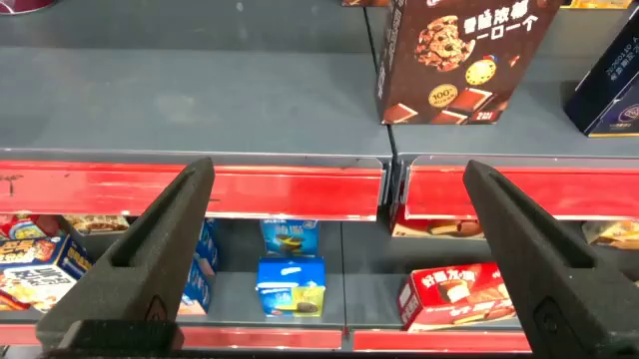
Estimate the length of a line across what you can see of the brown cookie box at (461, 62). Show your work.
Real size: about 9.4 cm
Edges: (380, 62), (529, 62)
Apparent size = 529 - 380 = 149 px
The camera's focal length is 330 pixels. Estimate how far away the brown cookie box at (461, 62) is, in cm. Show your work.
Distance from the camera = focal length * real size / apparent size = 330 * 9.4 / 149 = 20.8 cm
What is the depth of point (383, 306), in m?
0.57
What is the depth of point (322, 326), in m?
0.55
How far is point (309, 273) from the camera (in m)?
0.47
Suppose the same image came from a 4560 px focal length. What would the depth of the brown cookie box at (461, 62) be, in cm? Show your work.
Distance from the camera = focal length * real size / apparent size = 4560 * 9.4 / 149 = 287.7 cm
